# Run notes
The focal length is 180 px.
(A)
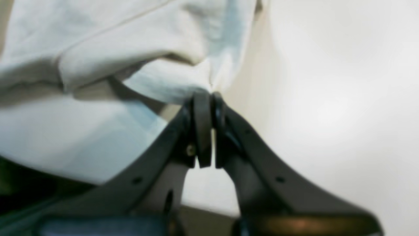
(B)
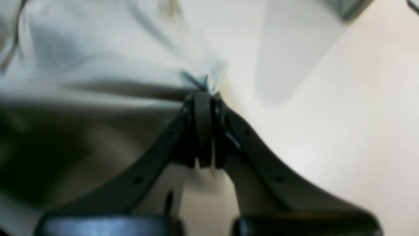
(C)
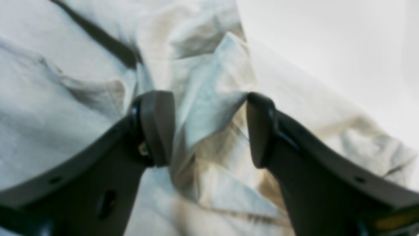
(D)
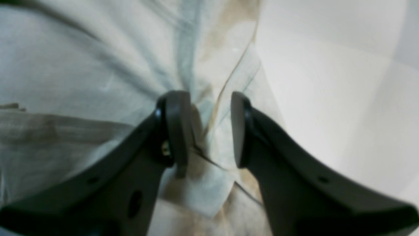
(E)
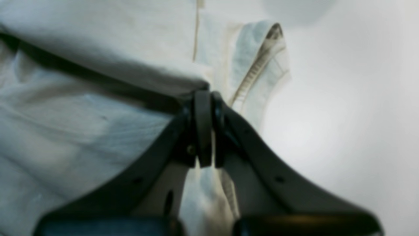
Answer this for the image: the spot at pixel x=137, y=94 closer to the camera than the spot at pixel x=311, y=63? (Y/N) Y.
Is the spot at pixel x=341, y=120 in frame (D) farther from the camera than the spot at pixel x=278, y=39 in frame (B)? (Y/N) N.
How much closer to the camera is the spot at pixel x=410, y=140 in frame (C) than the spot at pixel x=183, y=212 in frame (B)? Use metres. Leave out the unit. 0.064
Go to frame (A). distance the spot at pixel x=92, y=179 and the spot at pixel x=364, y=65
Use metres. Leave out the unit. 0.275
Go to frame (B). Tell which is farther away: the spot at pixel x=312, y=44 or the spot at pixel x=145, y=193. spot at pixel x=312, y=44
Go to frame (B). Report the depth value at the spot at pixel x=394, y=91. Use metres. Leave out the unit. 0.342
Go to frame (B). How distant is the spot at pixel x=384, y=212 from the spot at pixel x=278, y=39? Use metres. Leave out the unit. 0.333
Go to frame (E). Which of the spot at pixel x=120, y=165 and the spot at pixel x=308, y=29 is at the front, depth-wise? spot at pixel x=120, y=165
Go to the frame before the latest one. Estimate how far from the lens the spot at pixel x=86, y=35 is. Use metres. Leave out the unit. 0.123
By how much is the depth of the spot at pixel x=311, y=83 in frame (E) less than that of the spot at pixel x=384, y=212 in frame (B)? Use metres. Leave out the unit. 0.112
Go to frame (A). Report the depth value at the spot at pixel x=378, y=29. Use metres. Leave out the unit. 0.168
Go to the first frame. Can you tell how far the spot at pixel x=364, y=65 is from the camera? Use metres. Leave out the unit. 0.168
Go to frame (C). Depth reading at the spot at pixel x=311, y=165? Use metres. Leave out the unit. 0.063
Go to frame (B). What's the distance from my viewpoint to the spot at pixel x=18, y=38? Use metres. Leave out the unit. 0.249
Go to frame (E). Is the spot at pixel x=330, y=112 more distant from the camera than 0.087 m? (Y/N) Y.
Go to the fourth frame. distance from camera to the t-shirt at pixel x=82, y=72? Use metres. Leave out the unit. 0.121
